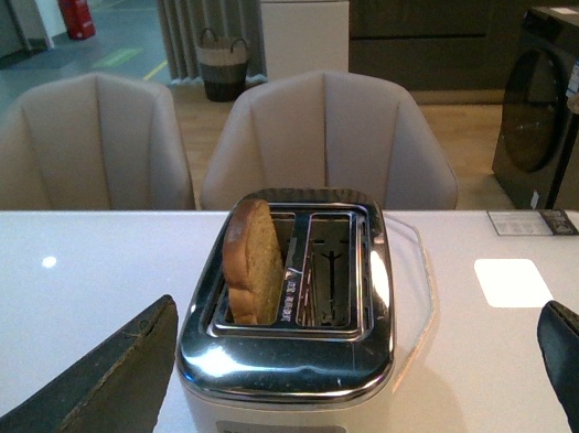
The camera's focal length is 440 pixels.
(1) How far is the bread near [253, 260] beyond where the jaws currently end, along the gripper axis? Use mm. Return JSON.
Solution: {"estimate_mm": 192}
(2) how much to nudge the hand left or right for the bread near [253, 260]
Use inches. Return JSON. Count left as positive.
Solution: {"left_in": 2.3}
